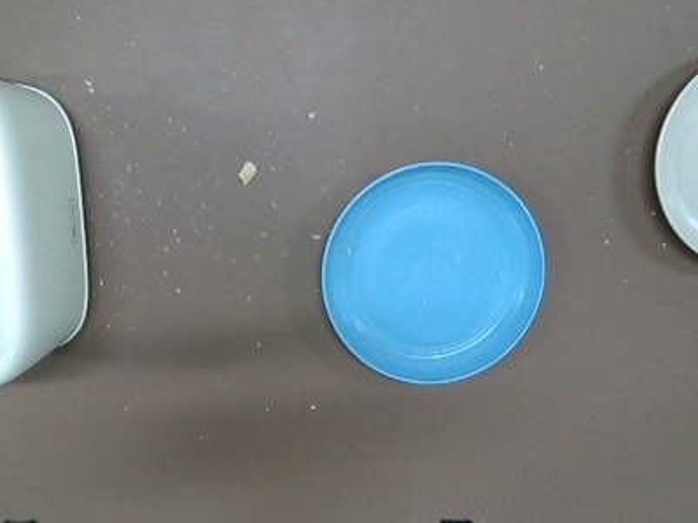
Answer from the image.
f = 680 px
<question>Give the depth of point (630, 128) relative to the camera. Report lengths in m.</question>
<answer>0.632 meters</answer>
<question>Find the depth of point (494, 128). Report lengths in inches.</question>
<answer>24.4 inches</answer>
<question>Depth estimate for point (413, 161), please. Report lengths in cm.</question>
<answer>61.5 centimeters</answer>
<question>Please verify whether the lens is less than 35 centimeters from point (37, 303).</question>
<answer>no</answer>
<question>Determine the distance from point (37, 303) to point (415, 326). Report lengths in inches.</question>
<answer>13.0 inches</answer>
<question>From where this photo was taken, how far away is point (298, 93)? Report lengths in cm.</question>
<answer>59.5 centimeters</answer>
